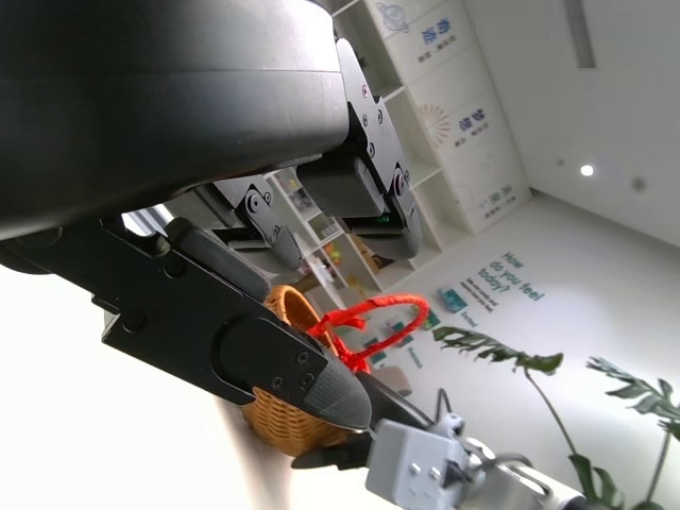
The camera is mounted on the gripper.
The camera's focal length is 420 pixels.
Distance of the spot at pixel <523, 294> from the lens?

Roughly 333 cm.

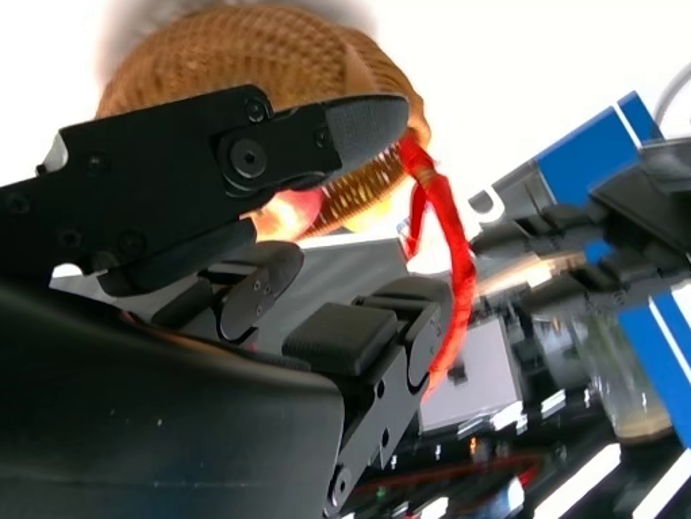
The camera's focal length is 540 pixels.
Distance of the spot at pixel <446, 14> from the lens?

Roughly 36 cm.

